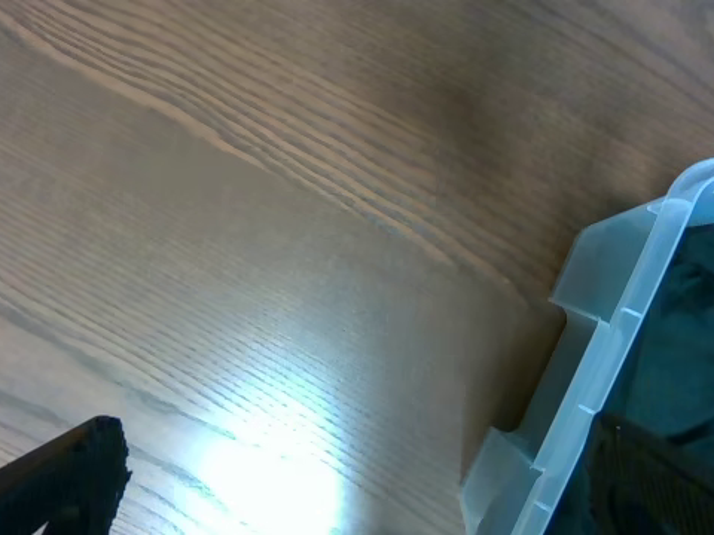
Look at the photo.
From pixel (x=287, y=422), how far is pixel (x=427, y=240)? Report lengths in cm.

About 17.1 centimeters apart.

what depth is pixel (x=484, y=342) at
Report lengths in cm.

It's 36.1 centimeters away.

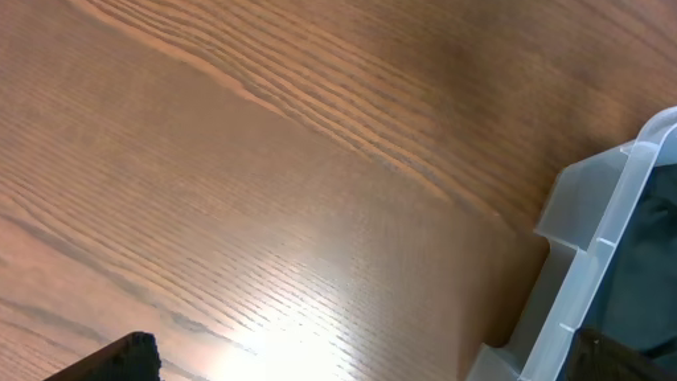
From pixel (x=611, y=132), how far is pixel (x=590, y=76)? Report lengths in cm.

About 5.1 centimeters apart.

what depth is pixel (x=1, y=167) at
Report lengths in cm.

It's 37.5 centimeters away.

